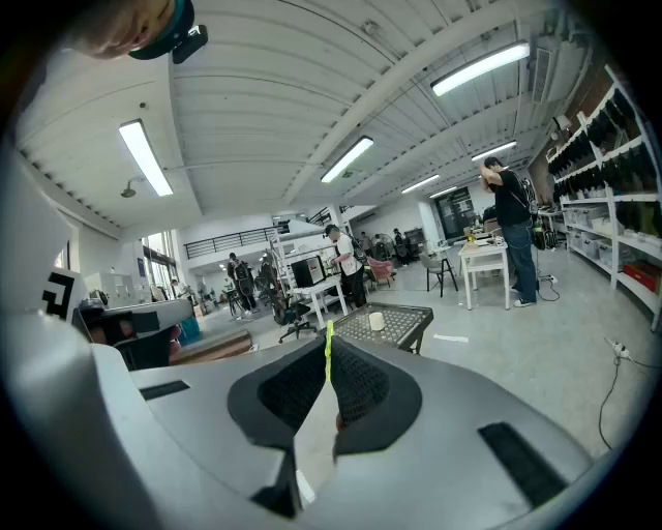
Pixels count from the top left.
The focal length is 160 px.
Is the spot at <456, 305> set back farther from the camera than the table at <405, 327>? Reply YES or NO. YES
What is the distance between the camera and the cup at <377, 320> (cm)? About 92.6 cm
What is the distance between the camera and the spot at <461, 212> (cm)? About 444.2 cm
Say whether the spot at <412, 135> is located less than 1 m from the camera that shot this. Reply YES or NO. NO
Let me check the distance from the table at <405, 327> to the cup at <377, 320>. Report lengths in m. About 0.187 m
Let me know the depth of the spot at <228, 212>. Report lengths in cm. About 296.0 cm
